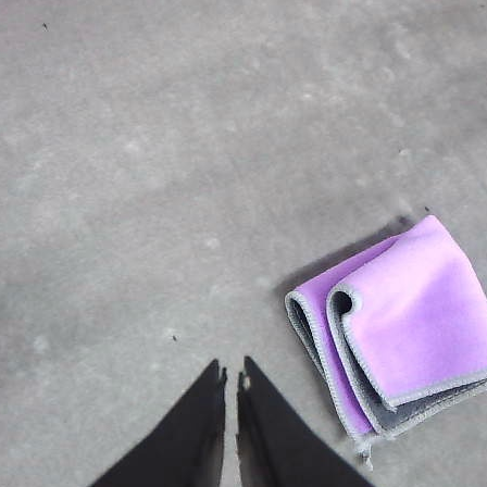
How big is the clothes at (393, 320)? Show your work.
Real size ≈ 11.9 cm
Opposite edges: (359, 253), (440, 410)
Size in the image = √((440 − 359)² + (410 − 253)²) = 177 px
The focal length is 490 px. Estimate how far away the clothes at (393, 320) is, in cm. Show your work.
Depth = focal length × real size ÷ size in the image = 490 × 11.9 ÷ 177 = 32.9 cm
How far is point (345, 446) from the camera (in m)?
0.325
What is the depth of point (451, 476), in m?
0.334
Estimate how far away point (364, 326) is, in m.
0.333
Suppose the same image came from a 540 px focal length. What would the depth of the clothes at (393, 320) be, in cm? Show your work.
Depth = focal length × real size ÷ size in the image = 540 × 11.9 ÷ 177 = 36.3 cm
